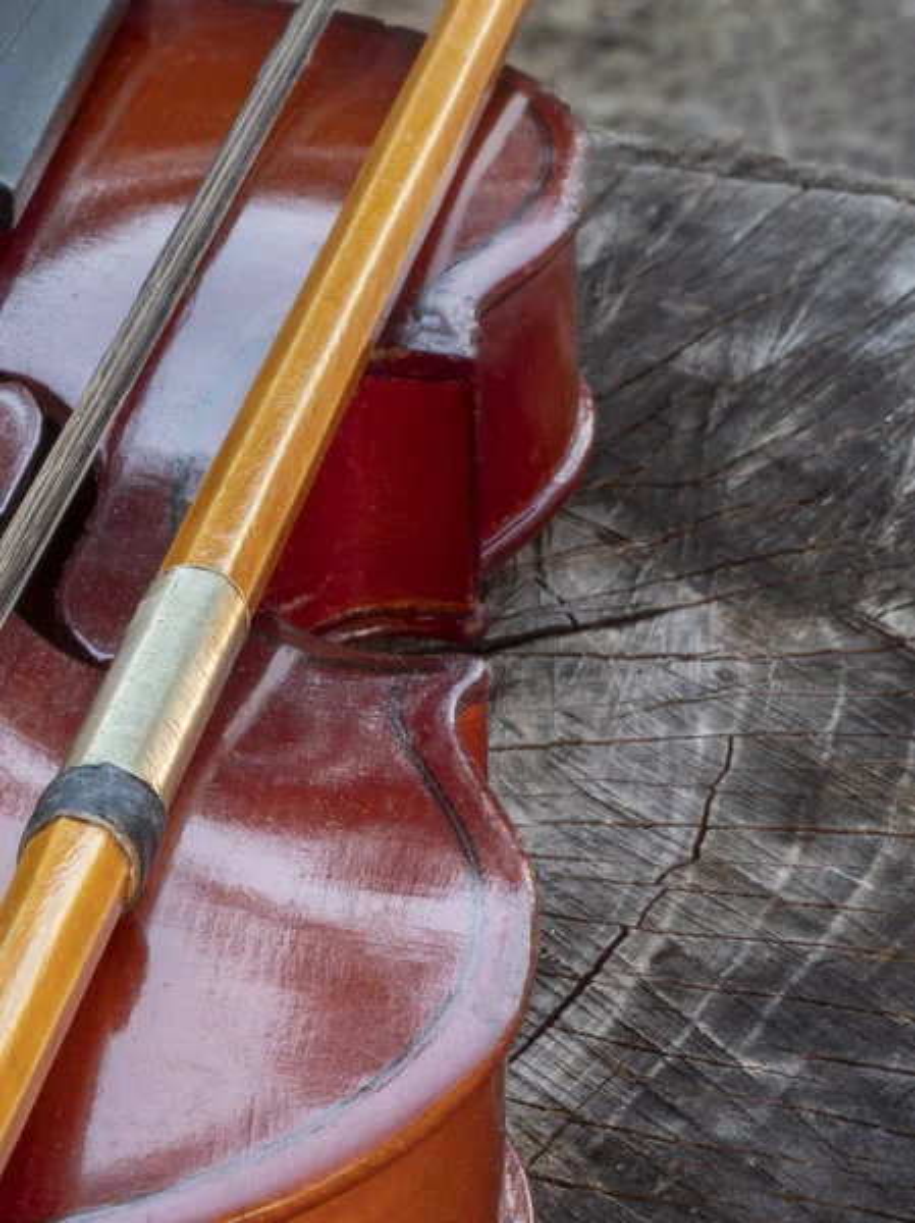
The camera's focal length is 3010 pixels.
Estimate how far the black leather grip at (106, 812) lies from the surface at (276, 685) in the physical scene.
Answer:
4.5 cm
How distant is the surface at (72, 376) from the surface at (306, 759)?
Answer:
7.1 cm
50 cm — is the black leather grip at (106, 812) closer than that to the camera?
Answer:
yes
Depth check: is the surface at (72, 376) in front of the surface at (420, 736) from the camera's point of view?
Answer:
no
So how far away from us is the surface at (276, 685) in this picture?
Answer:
30.7 cm
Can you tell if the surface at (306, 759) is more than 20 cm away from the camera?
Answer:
yes
